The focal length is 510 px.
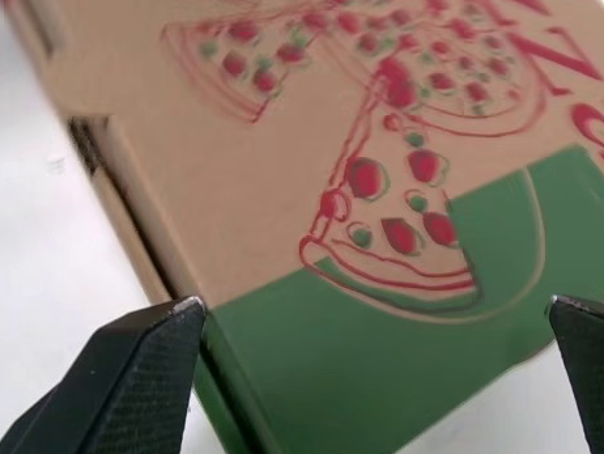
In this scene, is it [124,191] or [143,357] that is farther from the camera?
[124,191]

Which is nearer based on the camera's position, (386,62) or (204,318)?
(204,318)

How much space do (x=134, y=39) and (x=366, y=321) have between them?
87mm

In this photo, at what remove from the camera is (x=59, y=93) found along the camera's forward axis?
122 millimetres

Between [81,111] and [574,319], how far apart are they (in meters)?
0.113

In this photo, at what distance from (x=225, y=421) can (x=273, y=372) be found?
21 millimetres

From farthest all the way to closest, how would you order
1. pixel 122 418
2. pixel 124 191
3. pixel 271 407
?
pixel 124 191 → pixel 271 407 → pixel 122 418

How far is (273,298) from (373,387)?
0.028m

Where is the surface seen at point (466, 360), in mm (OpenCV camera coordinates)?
(37, 30, 111)

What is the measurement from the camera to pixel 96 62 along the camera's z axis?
4.99 inches

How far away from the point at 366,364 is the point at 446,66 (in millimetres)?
98

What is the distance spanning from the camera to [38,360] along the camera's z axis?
17.2cm

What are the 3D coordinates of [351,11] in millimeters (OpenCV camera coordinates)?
(15, -64, 156)

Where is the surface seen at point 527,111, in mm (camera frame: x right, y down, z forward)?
(70, -36, 157)

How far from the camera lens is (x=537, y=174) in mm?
145

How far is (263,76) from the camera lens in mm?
134

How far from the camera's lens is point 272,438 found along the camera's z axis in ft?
0.316

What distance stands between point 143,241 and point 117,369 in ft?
0.206

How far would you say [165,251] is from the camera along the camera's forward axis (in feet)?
0.379

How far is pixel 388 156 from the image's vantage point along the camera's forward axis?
0.436 ft

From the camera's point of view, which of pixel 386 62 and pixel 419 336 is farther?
pixel 386 62

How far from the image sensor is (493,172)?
0.460 feet

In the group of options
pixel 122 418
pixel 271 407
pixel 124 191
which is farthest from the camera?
pixel 124 191
